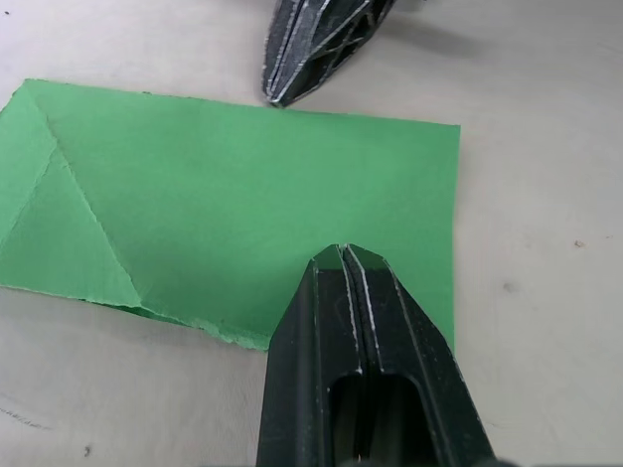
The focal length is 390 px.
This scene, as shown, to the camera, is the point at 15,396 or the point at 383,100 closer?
the point at 15,396

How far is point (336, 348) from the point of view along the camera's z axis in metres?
0.06

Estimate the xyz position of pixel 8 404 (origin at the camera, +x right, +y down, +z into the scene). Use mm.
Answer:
(-69, 39, 88)

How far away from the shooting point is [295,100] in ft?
0.41

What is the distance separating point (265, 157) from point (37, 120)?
72 millimetres

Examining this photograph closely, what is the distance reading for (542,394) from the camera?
0.09 metres

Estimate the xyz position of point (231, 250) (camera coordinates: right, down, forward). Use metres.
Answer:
(-0.020, 0.004, 0.098)

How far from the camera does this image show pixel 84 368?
0.302ft

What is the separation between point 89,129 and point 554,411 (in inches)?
5.67

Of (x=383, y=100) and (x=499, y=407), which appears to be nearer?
(x=499, y=407)

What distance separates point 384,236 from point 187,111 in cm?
7.3

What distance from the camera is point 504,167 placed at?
0.12 m

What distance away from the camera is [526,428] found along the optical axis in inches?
3.43

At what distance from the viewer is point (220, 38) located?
0.14 metres

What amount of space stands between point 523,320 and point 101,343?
10.4 cm

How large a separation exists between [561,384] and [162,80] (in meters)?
0.15

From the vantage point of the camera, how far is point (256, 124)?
121mm

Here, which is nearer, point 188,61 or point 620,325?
point 620,325

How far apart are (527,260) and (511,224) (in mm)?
11

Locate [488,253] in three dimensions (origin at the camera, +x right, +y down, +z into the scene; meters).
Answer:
(0.049, 0.006, 0.107)

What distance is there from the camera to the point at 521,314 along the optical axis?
0.10m
